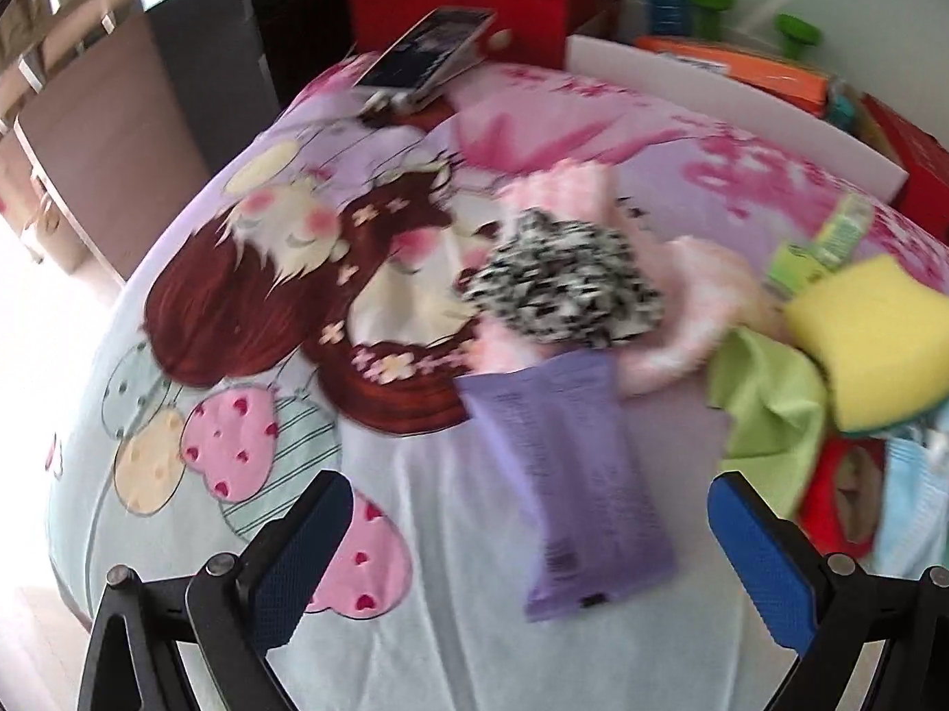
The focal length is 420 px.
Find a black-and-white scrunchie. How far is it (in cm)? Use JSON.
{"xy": [561, 281], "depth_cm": 16.7}
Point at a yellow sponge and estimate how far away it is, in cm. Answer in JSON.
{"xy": [847, 324], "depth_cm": 13.8}
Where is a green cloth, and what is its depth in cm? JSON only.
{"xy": [775, 392], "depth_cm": 16.2}
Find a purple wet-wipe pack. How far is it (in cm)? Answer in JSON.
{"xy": [550, 422], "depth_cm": 15.2}
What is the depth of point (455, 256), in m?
0.227
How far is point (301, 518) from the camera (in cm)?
7.9
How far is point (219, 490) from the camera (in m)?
0.155
